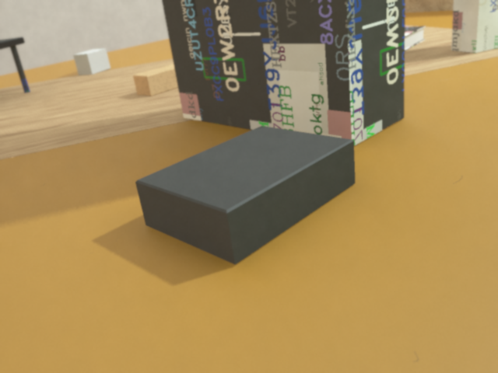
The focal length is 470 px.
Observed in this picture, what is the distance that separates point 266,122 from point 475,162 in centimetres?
13.6

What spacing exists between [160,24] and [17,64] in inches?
164.33

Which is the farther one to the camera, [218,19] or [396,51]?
[218,19]

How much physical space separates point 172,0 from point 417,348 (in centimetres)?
29.9

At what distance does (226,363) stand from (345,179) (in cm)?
11.8

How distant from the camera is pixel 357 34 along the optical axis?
0.259 meters

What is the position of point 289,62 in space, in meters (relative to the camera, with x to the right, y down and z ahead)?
(0.025, -0.076, 0.289)

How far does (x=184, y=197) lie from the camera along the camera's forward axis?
0.614 feet

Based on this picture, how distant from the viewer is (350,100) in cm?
26.8

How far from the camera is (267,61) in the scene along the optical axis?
11.85 inches

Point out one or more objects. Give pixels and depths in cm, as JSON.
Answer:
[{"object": "box", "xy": [247, 189], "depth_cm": 18.5}]

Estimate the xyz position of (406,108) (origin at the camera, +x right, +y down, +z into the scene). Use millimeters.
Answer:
(114, -57, 339)

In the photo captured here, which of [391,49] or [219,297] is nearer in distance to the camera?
[219,297]

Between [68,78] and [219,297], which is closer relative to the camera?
[219,297]

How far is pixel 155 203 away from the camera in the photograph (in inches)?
8.07

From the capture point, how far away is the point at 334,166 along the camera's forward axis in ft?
0.710

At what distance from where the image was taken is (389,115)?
11.90 inches

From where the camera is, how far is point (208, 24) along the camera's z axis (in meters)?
0.327
